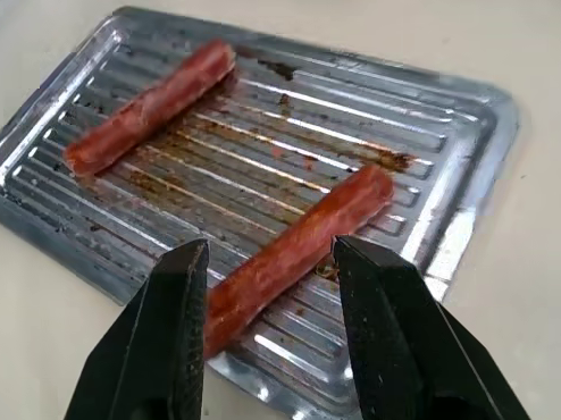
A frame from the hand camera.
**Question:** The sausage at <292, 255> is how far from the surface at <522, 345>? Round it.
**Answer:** ~0.08 m

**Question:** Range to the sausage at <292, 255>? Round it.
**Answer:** ~0.16 m

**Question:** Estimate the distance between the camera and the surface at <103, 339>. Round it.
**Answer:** ~0.06 m

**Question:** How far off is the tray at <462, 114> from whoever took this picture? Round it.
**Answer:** ~0.18 m

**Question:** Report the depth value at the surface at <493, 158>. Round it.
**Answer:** ~0.17 m

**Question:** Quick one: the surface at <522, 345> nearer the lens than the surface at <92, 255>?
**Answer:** yes

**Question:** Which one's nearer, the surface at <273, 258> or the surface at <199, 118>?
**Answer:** the surface at <273, 258>

